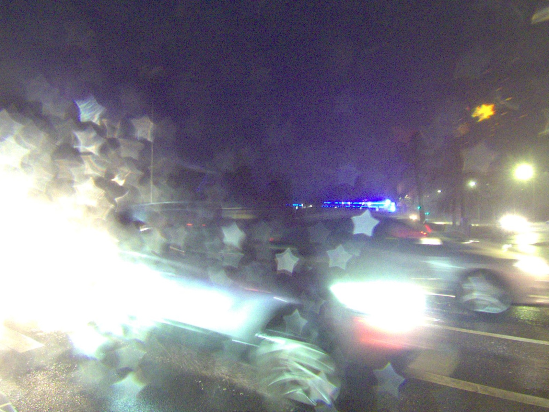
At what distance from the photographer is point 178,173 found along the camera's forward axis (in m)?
48.5

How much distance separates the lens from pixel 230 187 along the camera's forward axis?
42613mm

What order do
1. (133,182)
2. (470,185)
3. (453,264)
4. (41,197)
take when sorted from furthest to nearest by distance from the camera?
(41,197) → (133,182) → (470,185) → (453,264)

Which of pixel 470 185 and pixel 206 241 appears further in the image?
pixel 470 185

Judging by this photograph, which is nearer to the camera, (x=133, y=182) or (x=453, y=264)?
(x=453, y=264)

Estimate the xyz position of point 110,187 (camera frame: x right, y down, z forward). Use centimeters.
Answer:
(-2568, -270, 5149)

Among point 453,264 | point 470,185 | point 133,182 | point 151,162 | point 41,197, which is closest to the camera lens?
point 453,264

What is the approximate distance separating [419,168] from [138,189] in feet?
143

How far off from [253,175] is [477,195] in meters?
24.4

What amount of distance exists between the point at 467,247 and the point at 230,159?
4015 centimetres

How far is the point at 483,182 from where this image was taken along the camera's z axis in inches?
1384

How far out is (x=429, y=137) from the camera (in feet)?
102

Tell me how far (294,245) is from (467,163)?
3699 centimetres

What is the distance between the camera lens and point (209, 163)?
4677 cm

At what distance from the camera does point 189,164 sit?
50.0m

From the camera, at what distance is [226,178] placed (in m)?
43.6

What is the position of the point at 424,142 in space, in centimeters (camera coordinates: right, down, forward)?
(1333, -552, 3192)

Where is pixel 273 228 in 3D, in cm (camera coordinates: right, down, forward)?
(-2, 27, 418)

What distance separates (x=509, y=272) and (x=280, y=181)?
37.5 meters

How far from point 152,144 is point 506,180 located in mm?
32780

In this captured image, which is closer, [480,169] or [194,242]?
[194,242]

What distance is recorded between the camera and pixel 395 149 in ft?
105

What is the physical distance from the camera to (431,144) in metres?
31.3
